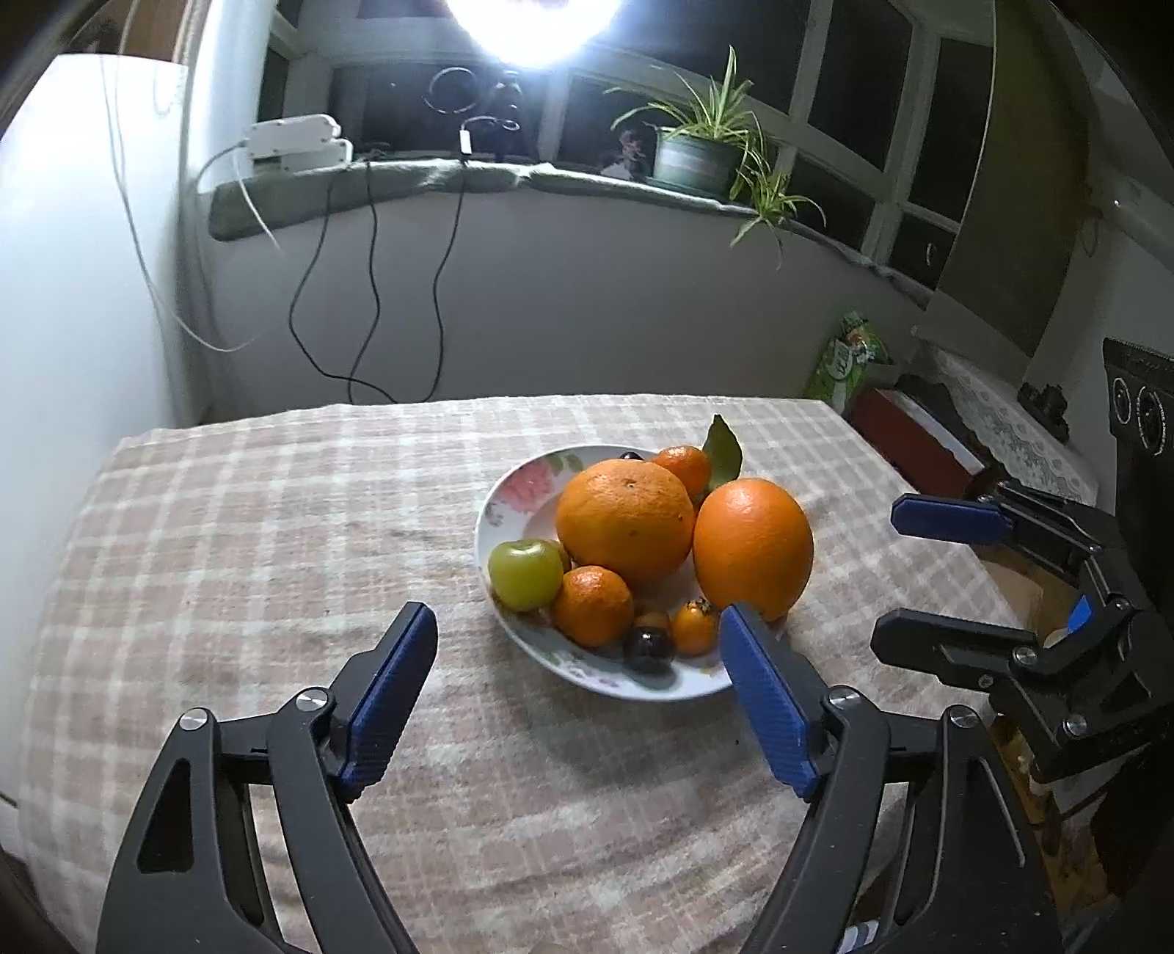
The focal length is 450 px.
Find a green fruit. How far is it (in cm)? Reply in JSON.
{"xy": [526, 574], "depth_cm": 19.0}
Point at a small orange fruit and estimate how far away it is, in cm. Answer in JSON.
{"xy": [693, 627], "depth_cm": 20.2}
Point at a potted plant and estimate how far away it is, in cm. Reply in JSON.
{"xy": [689, 158], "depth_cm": 56.7}
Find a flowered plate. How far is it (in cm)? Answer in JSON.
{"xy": [506, 505], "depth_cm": 25.1}
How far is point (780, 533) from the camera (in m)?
0.192
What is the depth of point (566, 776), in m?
0.167
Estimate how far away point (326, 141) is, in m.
0.372
